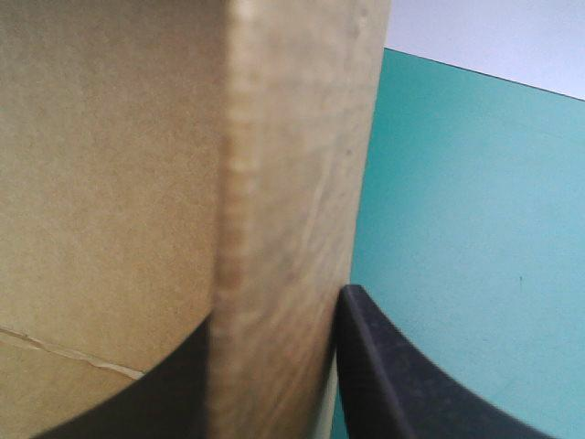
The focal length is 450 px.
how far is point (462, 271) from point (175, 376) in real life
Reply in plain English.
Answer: Going straight from point (175, 376) to point (462, 271) covers 0.387 m.
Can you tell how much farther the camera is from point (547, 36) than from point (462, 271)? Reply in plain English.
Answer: Point (547, 36) sits deeper in the scene than point (462, 271), by 0.087 m.
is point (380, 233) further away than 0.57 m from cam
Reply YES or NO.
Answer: NO
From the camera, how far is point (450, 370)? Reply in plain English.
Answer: The photo places point (450, 370) at a depth of 0.385 m.
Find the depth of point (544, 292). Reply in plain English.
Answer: The distance from the camera to point (544, 292) is 0.395 m.
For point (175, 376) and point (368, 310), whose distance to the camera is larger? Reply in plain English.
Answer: Measured from the camera, the farther of point (175, 376) and point (368, 310) is point (368, 310).
